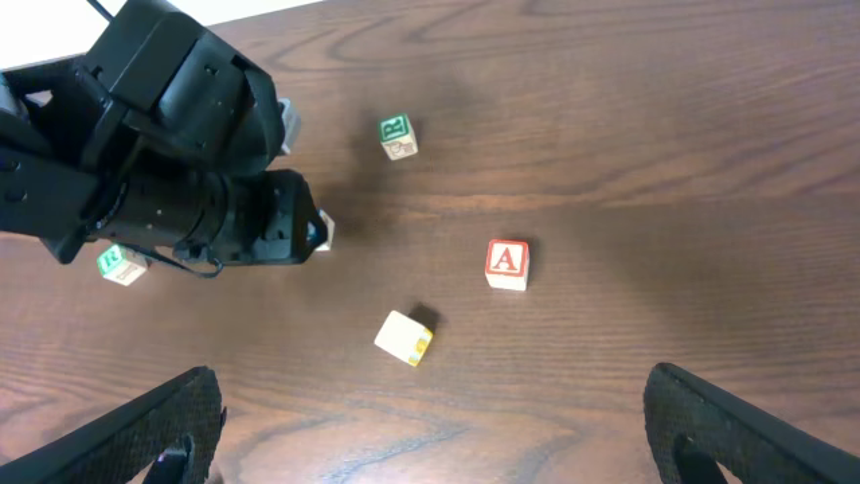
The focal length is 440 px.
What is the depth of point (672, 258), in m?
0.336
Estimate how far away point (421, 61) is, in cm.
49.6
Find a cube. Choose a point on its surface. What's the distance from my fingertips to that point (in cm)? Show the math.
Where the fingertips would meet: pixel (424, 400), depth ≈ 9.5 cm
Cube: pixel (505, 269), depth ≈ 33.8 cm
Forward = object depth − fingertip depth = 33.8 − 9.5 = 24.3 cm
Right of the fingertips ≈ 6.2 cm
Down from the fingertips ≈ -1.2 cm
Distance = √(forward² + right² + down²) = √(24.3² + 6.2² + (-1.2)²) = 25.1 cm
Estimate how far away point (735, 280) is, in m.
0.319
